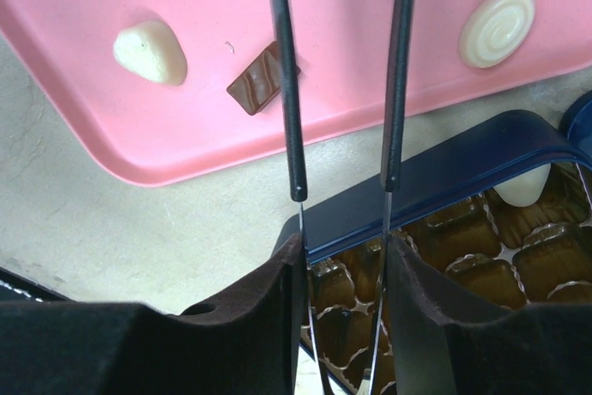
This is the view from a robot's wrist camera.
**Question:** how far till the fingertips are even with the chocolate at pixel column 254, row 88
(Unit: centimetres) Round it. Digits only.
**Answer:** 8

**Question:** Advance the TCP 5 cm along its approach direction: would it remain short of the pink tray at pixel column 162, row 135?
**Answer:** yes

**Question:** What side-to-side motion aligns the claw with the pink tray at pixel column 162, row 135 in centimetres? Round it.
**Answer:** 11 to the left

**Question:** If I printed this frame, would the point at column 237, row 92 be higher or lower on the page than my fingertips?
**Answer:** higher

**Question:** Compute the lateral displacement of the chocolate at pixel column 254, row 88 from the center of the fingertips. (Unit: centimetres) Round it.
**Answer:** 5 to the left

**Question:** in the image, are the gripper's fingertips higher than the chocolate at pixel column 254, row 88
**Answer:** no

